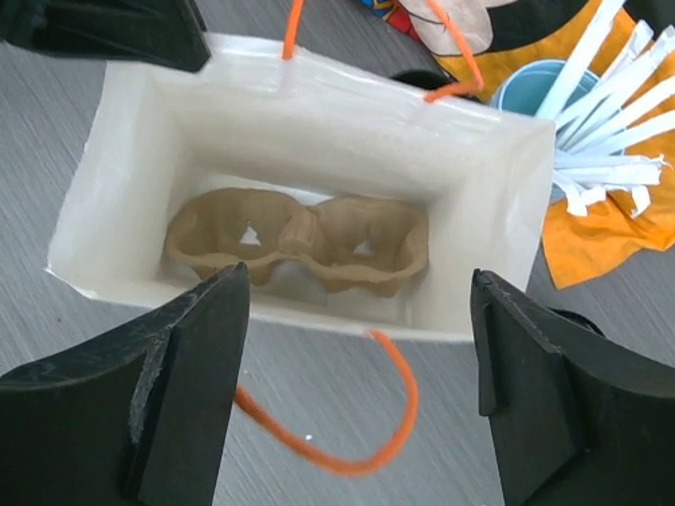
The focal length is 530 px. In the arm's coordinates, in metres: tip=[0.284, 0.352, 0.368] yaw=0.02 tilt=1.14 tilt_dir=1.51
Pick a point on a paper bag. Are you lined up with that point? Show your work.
Paper bag: at (310, 128)
Spot straight below the gripper: (298, 329)
Gap right in the image ≈ -0.006 m, after correcting for the viewing angle (in raw pixels, the point is right of the landing spot)
Gap up in the image ≈ 0.115 m
Image right, in the arm's axes = (cos(yaw), sin(yaw)) = (cos(0.02), sin(0.02)) = (1.000, 0.020)
Image up, in the arm's axes = (-sin(yaw), cos(yaw)) = (-0.020, 1.000)
Move = gap right × image right + gap up × image up = -0.006 × (1.000, 0.020) + 0.115 × (-0.020, 1.000) = (-0.008, 0.115) m
Target = tip + move = (0.284, 0.352) + (-0.008, 0.115) = (0.276, 0.467) m
Distance to move = √((-0.008)² + 0.115²) = 0.115 m
Lined up (within 0.02 m)? 0.115 ≥ 0.02, so no
